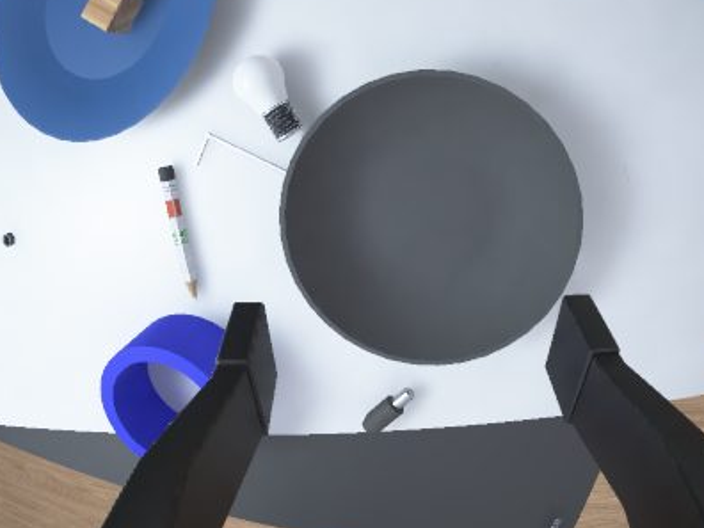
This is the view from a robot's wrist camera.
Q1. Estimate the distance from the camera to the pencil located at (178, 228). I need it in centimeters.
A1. That's 29.7 centimetres.

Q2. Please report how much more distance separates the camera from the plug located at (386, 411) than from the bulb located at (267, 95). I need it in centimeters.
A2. The plug located at (386, 411) is farther by 5.6 centimetres.

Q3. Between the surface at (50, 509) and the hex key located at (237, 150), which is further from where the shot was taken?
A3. I think the surface at (50, 509).

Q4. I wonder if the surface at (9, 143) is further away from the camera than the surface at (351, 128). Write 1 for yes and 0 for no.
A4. 1

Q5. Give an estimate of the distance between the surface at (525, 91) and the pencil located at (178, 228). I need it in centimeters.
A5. The distance is about 21.2 centimetres.

